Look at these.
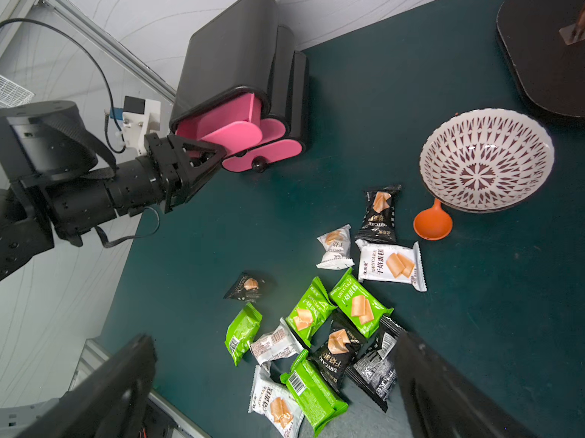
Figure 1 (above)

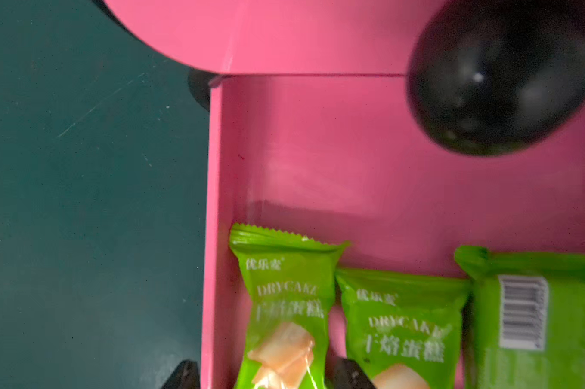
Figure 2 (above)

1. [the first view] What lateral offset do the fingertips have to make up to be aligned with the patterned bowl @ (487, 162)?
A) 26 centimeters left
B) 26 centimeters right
B
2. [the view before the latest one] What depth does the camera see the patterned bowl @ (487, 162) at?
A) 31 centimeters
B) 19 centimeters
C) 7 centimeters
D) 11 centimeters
A
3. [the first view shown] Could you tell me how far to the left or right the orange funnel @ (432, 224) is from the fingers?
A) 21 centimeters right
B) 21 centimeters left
A
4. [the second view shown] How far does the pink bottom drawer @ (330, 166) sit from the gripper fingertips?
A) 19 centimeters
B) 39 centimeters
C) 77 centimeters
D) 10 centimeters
D
